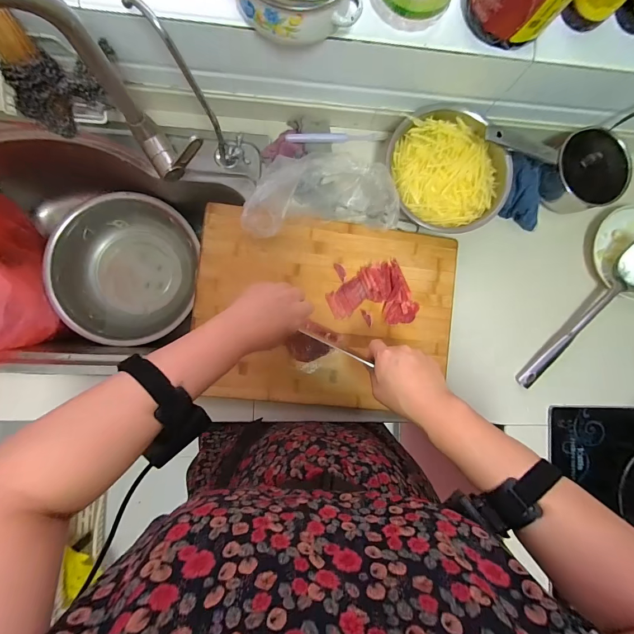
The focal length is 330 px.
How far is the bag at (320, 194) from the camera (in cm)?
55.7
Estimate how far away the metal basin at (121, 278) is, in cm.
73.1
